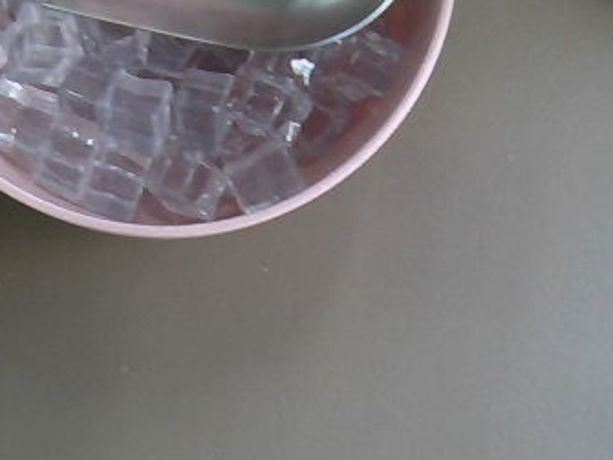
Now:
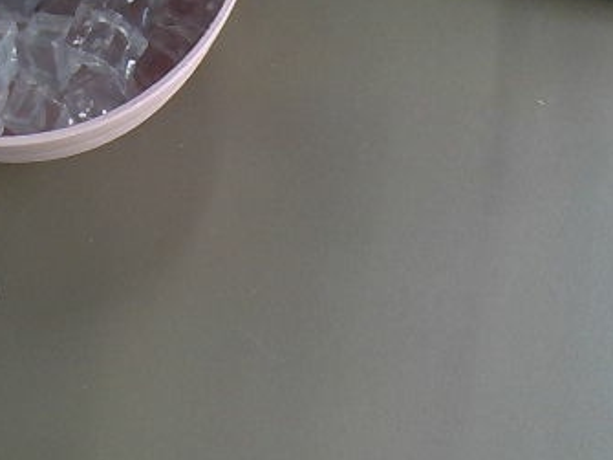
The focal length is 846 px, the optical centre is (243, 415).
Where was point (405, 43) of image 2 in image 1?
[562, 88]
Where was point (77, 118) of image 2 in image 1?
[227, 185]
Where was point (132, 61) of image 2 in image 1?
[295, 125]
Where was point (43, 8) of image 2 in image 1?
[195, 64]
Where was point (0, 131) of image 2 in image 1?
[143, 196]
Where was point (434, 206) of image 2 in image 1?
[589, 268]
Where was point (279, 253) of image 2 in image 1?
[424, 319]
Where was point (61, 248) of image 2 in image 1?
[194, 313]
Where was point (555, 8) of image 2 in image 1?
out of view
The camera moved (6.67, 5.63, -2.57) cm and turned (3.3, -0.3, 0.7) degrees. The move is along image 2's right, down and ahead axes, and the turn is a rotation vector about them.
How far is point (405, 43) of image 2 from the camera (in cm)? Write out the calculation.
Match in image 1: (562, 88)
Lens distortion: small
With the camera's turn undone = (562, 88) rotated by (-3.3, 0.3, -0.7) degrees = (557, 138)
Shift in x = 557 − 405 = 152 px
Pixels from centre = 557 − 243 = 314 px
Depth = (focal length × move right − pixels from centre × move ahead) ÷ shift = (846 × 6.67 − 314 × (-2.57)) ÷ 152 = (5642.82 − (-806.98)) ÷ 152 = 6449.8 ÷ 152 = 42.4 cm
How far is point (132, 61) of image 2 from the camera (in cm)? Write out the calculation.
Match in image 1: (295, 125)
Lens distortion: small
With the camera's turn undone = (295, 125) rotated by (-3.3, 0.3, -0.7) degrees = (295, 178)
Shift in x = 295 − 132 = 163 px
Pixels from centre = 295 − 243 = 52 px
Depth = (focal length × move right − pixels from centre × move ahead) ÷ shift = (846 × 6.67 − 52 × (-2.57)) ÷ 163 = (5642.82 − (-133.64)) ÷ 163 = 5776.46 ÷ 163 = 35.4 cm
